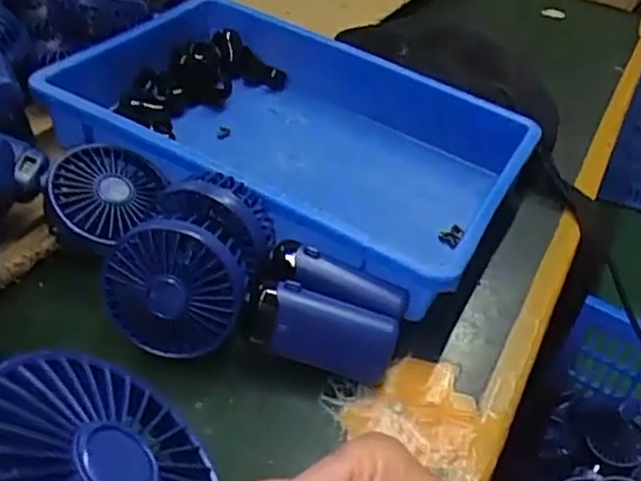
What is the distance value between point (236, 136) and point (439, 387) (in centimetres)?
29.9

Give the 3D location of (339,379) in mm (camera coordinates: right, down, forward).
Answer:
(12, 89, 425)

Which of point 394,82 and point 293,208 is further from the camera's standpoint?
point 394,82

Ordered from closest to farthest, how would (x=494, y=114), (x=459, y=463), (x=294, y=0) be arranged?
(x=459, y=463), (x=494, y=114), (x=294, y=0)

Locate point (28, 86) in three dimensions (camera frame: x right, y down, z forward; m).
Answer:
(-0.230, -0.122, 0.520)

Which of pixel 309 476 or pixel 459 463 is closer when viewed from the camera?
pixel 309 476

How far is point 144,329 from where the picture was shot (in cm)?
42.0

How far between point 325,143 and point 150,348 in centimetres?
27.2

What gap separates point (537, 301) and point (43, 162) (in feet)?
1.237

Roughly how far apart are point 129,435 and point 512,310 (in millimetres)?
354

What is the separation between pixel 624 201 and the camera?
175.9cm

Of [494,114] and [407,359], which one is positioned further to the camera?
[494,114]

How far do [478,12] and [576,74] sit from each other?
0.595 feet

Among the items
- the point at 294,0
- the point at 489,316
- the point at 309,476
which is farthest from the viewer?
the point at 294,0

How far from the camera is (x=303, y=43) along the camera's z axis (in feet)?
2.171

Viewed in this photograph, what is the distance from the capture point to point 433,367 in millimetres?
442

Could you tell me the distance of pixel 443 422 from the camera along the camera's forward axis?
410mm

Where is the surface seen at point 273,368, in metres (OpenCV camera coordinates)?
(-0.031, 0.084, 0.434)

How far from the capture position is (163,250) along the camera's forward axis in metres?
0.404

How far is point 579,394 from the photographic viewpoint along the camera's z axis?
3.446ft

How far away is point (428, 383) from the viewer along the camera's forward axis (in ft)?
1.414

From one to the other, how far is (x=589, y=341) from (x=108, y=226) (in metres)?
0.835

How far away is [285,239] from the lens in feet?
1.521
